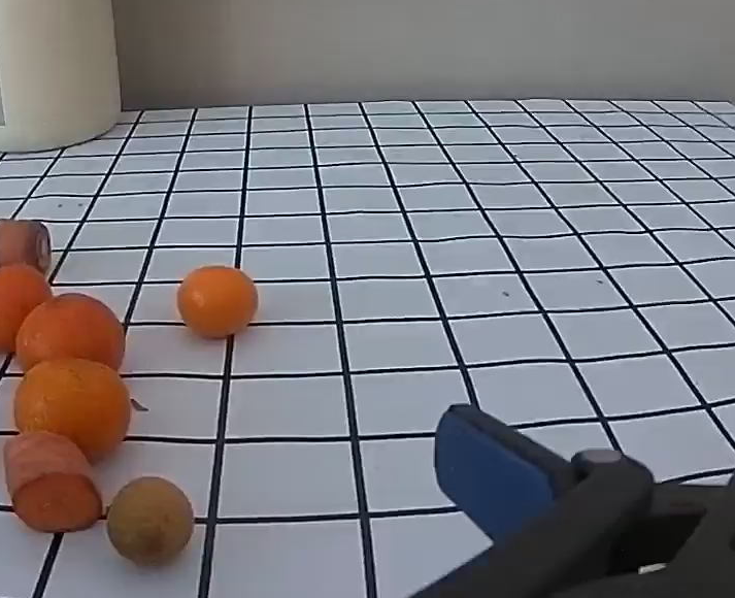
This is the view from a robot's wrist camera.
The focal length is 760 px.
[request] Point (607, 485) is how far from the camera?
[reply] I'd estimate 8.7 cm.
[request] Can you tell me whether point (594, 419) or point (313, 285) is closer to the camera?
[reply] Pretty sure it's point (594, 419).
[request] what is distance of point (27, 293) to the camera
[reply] About 29.3 cm.
